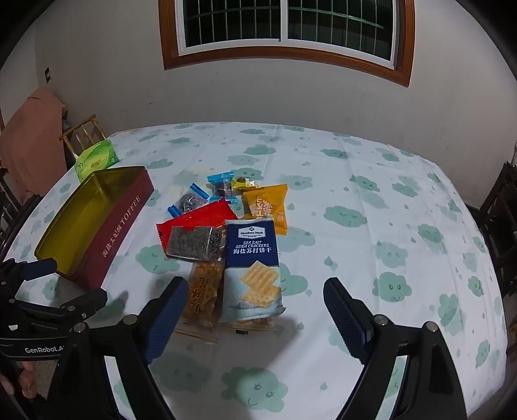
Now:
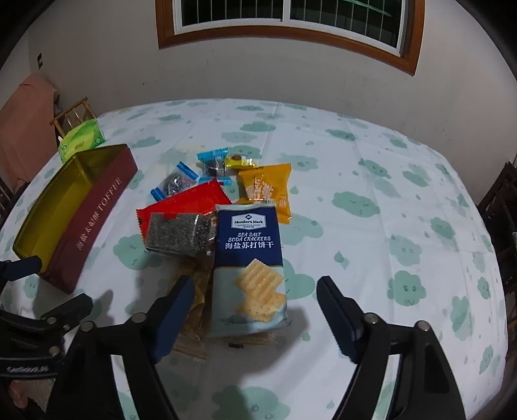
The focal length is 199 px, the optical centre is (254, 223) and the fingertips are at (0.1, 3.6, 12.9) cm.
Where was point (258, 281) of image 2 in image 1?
[259, 277]
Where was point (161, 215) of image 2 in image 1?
[181, 227]
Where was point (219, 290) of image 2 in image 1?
[229, 285]
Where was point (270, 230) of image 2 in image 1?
[269, 239]
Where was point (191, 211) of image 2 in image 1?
[204, 224]
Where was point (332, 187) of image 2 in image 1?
[324, 202]
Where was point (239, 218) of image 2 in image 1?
[244, 230]
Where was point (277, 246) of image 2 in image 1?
[274, 251]
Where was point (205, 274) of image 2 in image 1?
[218, 274]
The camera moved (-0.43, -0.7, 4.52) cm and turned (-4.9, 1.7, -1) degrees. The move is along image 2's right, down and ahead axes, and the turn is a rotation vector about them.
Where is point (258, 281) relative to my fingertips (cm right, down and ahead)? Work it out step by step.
Same point in image 1: (259, 277)
Lens distortion: small
Without the rotation = (259, 277) rotated by (4.9, -1.7, 1) degrees = (252, 259)
Parallax in y = 259 - 281 = -22 px
Pixels from centre = 259 - 223 = 36 px
Depth = (focal length * move down - pixels from centre * move ahead) / parallax = (199 * (-0.7) - 36 * 4.52) / (-22) = (-139.3 - 162.72) / (-22) = -302.02 / (-22) = 13.7 cm
Right of the camera = (x - centre x) * depth / focal length = (258 - 254) * 13.7 / 199 = 0.3 cm
Down from the camera = (y - centre y) * depth / focal length = (281 - 223) * 13.7 / 199 = 4.0 cm
From the fingertips = (right, down, depth) - fingertips = (0.3, 4.0, 13.7) - (0.1, 3.6, 12.9) = (0.2, 0.4, 0.8) cm
Is that point where the fingertips would close? maybe
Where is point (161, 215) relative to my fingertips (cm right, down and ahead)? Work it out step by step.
Same point in image 1: (181, 227)
Lens distortion: too large to triangulate
Depth: about 17.2 cm
Right of the camera: about -8.7 cm
Down from the camera: about -0.8 cm
From the fingertips = (right, down, depth) - fingertips = (-8.7, -0.8, 17.2) - (0.1, 3.6, 12.9) = (-8.8, -4.4, 4.3) cm
Is that point where the fingertips would close? no
